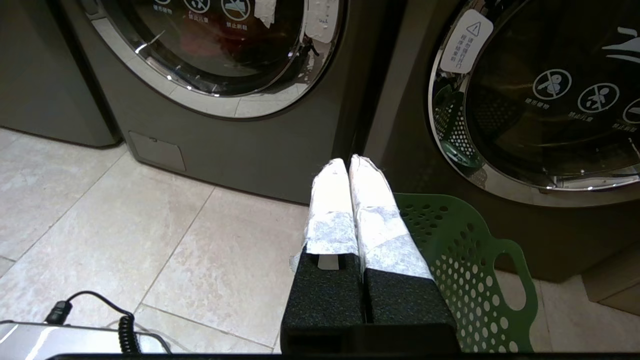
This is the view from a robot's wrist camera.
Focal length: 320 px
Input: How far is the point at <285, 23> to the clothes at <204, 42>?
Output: roughly 0.186 m
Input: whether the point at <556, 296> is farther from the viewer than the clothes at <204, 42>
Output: yes
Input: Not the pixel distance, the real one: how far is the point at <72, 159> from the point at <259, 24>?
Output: roughly 0.815 m
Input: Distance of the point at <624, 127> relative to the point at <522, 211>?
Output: roughly 0.246 m
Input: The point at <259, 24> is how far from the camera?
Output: roughly 0.605 m
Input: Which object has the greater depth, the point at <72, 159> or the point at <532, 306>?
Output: the point at <72, 159>
